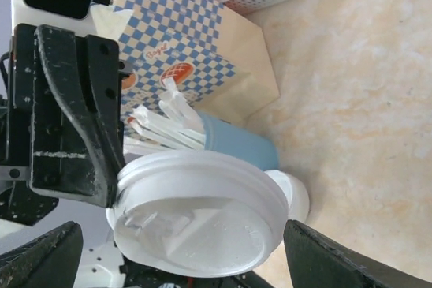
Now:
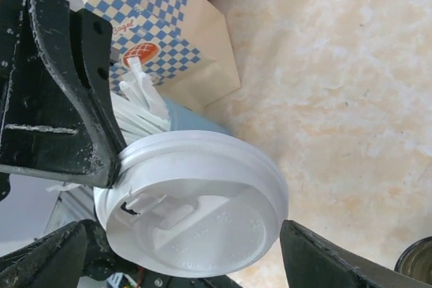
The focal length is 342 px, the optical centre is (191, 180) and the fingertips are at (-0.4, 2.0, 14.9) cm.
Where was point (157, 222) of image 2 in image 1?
[162, 232]
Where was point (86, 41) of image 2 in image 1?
[93, 65]
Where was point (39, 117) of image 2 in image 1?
[61, 142]
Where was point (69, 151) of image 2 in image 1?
[82, 174]
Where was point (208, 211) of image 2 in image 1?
[203, 221]
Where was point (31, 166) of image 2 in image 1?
[58, 186]
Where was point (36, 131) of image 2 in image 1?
[56, 157]
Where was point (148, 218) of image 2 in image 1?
[152, 229]
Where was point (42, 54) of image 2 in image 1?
[52, 88]
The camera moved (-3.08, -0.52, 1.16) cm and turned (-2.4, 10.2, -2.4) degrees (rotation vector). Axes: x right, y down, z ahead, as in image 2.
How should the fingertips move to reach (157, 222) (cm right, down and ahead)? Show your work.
In image 1: (162, 232)
Lens distortion: small
Without the rotation = (162, 232) rotated by (2.4, -10.2, 2.4) degrees = (97, 216)
Shift in x = 97 - 157 = -60 px
Pixels from centre = 97 - 191 = -94 px
Depth = (focal length × move right - pixels from centre × move ahead) / shift = (342 × (-3.08) - (-94) × 1.16) / (-60) = (-1053.36 - (-109.04)) / (-60) = -944.32 / (-60) = 15.7 cm
Right of the camera = (x - centre x) × depth / focal length = (157 - 191) × 15.7 / 342 = -1.6 cm
Down from the camera = (y - centre y) × depth / focal length = (222 - 180) × 15.7 / 342 = 1.9 cm
Offset = (right, down, depth) - fingertips = (-1.6, 1.9, 15.7) - (-0.4, 2.0, 14.9) = (-1.2, -0.1, 0.8) cm
Is that point where the fingertips would close? maybe
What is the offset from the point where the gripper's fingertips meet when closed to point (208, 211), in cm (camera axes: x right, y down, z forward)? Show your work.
In image 1: (203, 221)
Lens distortion: small
Without the rotation = (203, 221) rotated by (2.4, -10.2, 2.4) degrees = (140, 206)
Shift in x = 140 - 208 = -68 px
Pixels from centre = 140 - 191 = -51 px
Depth = (focal length × move right - pixels from centre × move ahead) / shift = (342 × (-3.08) - (-51) × 1.16) / (-68) = (-1053.36 - (-59.16)) / (-68) = -994.2 / (-68) = 14.6 cm
Right of the camera = (x - centre x) × depth / focal length = (208 - 191) × 14.6 / 342 = 0.7 cm
Down from the camera = (y - centre y) × depth / focal length = (211 - 180) × 14.6 / 342 = 1.3 cm
Offset = (right, down, depth) - fingertips = (0.7, 1.3, 14.6) - (-0.4, 2.0, 14.9) = (1.1, -0.7, -0.3) cm
Is that point where the fingertips would close? yes
